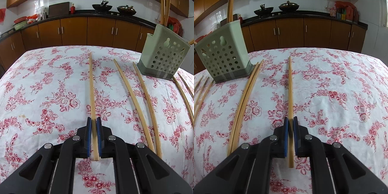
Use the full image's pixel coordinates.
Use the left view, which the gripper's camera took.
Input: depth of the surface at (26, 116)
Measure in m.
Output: ~0.118 m
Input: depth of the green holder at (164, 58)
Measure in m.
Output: ~0.169 m
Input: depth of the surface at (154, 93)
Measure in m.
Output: ~0.178 m
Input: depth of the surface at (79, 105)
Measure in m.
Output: ~0.144 m
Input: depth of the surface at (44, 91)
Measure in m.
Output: ~0.154 m
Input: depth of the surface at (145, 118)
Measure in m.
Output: ~0.137 m
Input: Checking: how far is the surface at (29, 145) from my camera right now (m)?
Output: ~0.092 m
